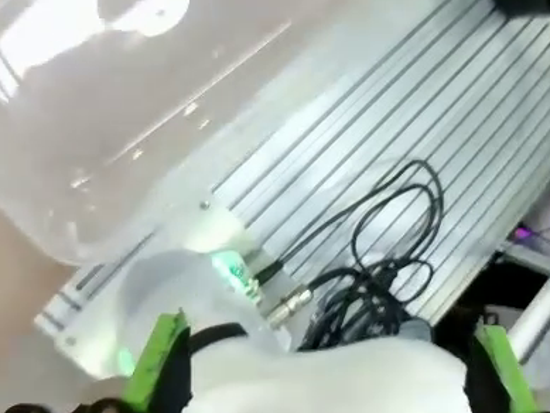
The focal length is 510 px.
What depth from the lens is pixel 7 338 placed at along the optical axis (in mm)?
370

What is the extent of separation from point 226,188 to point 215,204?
0.022m

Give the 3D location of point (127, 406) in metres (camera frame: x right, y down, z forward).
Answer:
(-0.033, 0.044, 0.106)

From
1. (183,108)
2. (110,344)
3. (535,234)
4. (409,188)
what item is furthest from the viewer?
(535,234)

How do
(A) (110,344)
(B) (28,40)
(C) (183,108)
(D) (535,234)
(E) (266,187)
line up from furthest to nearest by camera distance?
(D) (535,234) → (E) (266,187) → (A) (110,344) → (C) (183,108) → (B) (28,40)

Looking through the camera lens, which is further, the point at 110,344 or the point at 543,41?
the point at 543,41

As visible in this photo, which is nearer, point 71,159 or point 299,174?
point 71,159

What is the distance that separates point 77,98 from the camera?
359 mm

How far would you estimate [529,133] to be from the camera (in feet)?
2.487

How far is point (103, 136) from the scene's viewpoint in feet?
1.224

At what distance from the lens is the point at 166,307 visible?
1.546ft

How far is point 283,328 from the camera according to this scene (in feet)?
1.965

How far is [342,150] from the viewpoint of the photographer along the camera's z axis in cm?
62.2

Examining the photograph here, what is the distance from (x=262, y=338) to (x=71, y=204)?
0.185m

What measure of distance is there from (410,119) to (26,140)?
48.0 centimetres

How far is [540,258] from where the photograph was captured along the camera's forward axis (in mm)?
694

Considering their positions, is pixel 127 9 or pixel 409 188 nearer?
pixel 127 9

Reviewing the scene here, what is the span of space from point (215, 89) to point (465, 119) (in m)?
0.437

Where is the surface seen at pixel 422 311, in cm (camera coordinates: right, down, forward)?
(21.6, 15.6, 72.5)

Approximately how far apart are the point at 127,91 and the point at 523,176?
2.143ft

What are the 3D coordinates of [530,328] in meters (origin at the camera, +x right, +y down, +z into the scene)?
(0.390, 0.189, 0.704)

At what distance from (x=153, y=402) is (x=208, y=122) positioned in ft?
1.030

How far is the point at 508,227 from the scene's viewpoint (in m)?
0.774
